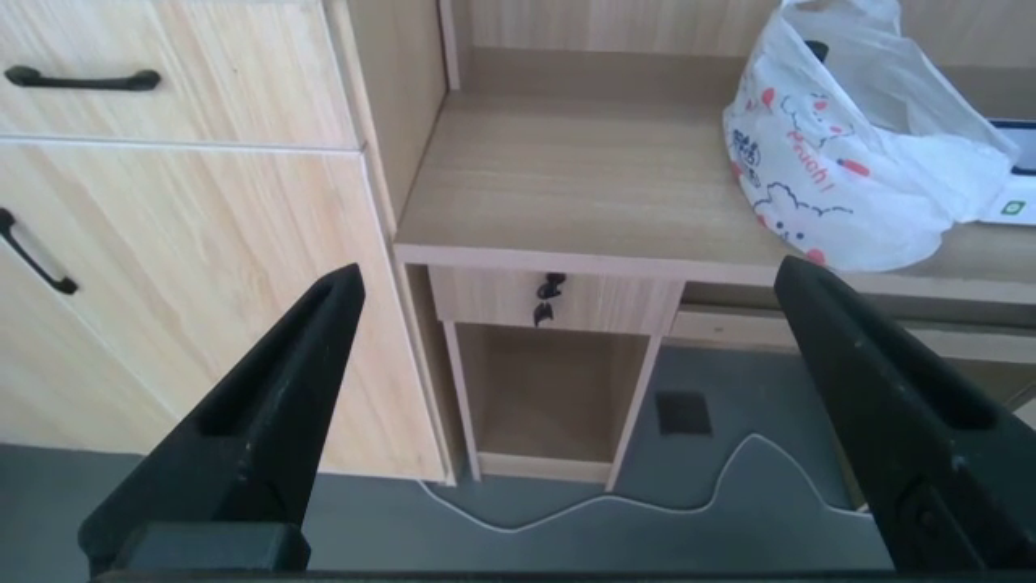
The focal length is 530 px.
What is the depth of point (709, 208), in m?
0.548
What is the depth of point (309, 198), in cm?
47.4
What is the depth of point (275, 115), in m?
0.416
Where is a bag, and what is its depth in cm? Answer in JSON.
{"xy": [858, 154], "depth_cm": 44.8}
